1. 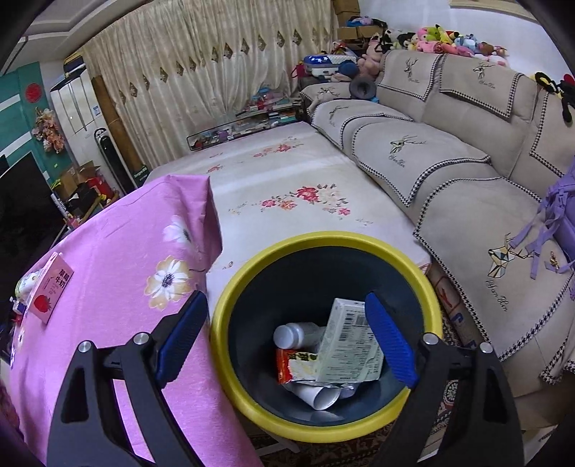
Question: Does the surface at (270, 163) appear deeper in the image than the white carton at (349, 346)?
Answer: Yep

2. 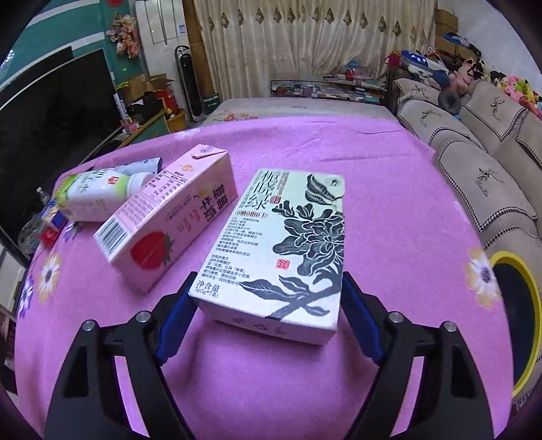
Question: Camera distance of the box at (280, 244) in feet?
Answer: Roughly 0.3 feet from the viewpoint.

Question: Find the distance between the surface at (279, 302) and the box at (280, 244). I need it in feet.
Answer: 0.1 feet or so.

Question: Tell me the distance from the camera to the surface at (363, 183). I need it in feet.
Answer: About 0.6 feet.

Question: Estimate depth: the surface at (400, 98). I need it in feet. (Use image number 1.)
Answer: Maybe 4.1 feet.

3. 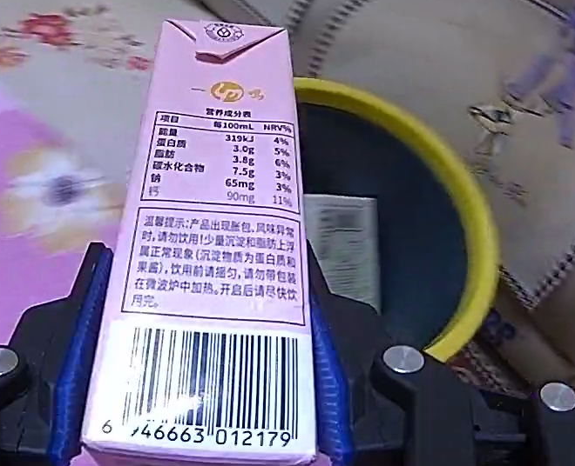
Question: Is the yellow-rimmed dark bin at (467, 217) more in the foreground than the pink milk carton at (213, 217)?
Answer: Nope

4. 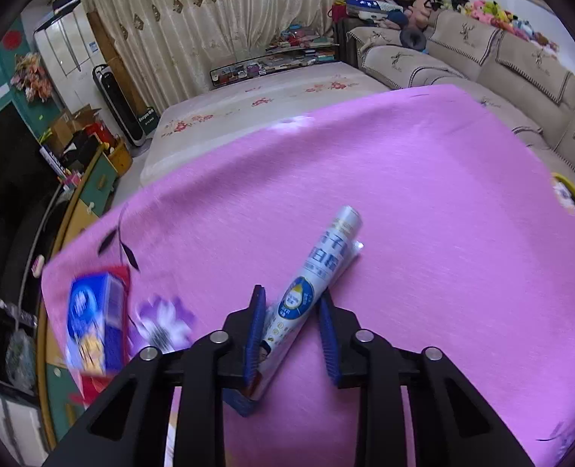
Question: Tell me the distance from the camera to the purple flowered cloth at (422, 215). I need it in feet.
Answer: It's about 0.5 feet away.

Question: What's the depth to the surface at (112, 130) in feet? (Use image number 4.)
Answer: It's 4.8 feet away.

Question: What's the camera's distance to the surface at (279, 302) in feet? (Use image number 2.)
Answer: Its depth is about 0.3 feet.

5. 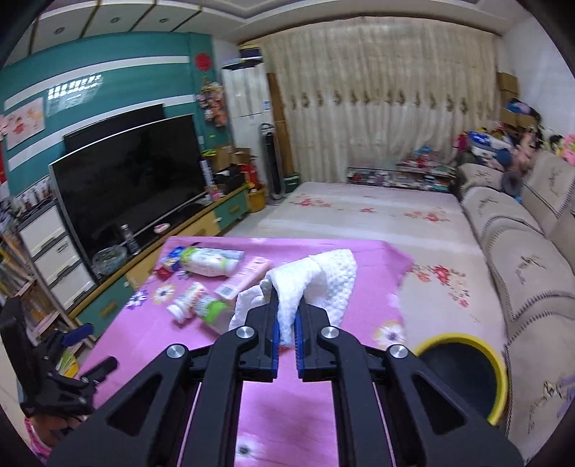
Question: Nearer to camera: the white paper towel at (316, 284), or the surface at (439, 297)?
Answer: The nearer one is the white paper towel at (316, 284).

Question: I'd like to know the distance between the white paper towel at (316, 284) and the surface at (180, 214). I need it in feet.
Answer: About 6.3 feet apart.

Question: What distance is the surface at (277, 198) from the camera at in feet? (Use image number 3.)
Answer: Roughly 0.4 feet from the viewpoint.

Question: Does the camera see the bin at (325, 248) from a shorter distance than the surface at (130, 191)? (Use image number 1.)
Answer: Yep

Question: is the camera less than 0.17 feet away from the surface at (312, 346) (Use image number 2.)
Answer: Nope

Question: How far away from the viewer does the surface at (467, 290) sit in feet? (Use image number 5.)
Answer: I'd estimate 2.8 feet.

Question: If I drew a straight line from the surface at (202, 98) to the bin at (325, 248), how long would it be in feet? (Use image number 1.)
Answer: They're about 8.7 feet apart.

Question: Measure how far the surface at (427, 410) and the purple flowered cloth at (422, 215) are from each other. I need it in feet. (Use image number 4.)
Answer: Estimated: 0.4 feet.

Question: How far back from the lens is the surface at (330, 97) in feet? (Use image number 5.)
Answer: Maybe 7.4 feet.

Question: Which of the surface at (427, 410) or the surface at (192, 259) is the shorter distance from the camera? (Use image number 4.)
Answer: The surface at (427, 410), it seems.

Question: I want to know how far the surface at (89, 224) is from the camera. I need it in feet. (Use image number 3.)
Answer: Approximately 0.7 feet.

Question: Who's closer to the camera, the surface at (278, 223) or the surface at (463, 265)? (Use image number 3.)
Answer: That would be the surface at (278, 223).

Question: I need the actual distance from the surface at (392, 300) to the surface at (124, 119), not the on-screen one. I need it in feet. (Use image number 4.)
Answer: Roughly 7.3 feet.

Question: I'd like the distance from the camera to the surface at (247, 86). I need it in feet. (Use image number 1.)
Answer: Roughly 6.9 feet.

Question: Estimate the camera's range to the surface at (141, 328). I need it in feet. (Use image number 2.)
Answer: 0.2 feet.

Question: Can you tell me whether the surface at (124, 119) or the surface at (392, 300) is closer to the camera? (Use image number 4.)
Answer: Should be the surface at (392, 300).

